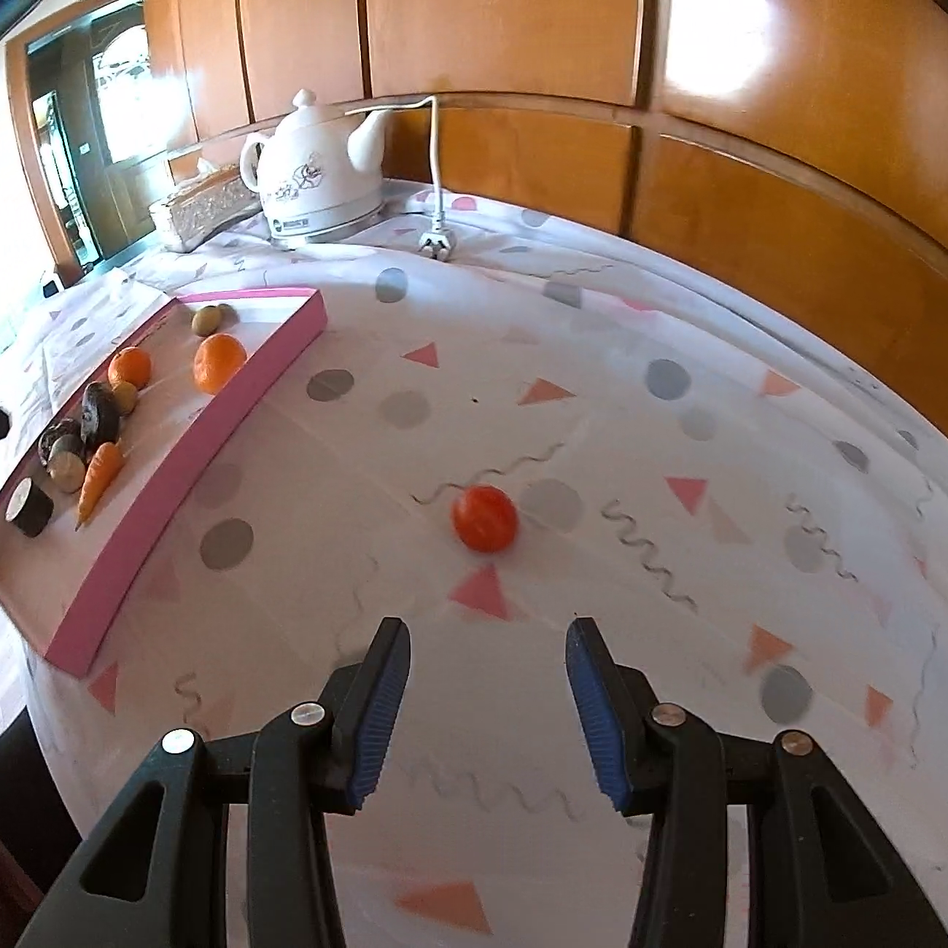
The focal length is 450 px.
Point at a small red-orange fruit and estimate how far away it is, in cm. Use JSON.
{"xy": [486, 518], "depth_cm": 19.2}
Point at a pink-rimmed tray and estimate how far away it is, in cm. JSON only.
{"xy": [205, 452], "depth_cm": 22.2}
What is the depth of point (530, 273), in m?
0.353
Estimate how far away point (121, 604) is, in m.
0.176
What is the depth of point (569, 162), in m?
0.336
